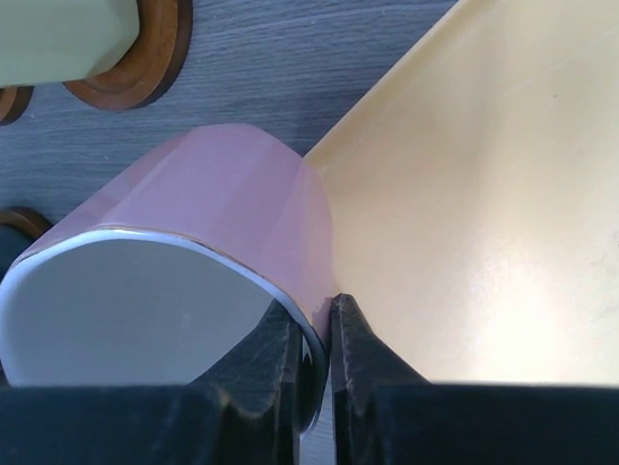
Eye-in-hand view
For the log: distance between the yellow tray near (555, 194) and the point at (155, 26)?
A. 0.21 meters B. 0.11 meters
A. 0.21 meters
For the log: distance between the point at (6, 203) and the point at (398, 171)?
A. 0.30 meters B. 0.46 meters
A. 0.30 meters
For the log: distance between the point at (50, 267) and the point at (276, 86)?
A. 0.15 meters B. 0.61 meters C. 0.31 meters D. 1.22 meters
A. 0.15 meters
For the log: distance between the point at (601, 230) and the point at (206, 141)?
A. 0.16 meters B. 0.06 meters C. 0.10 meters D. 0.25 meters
A. 0.16 meters
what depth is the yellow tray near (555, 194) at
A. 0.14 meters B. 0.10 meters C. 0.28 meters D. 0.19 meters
D. 0.19 meters
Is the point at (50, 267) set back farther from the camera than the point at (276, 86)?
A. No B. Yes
A. No
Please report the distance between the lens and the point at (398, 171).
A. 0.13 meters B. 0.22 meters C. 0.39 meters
B. 0.22 meters
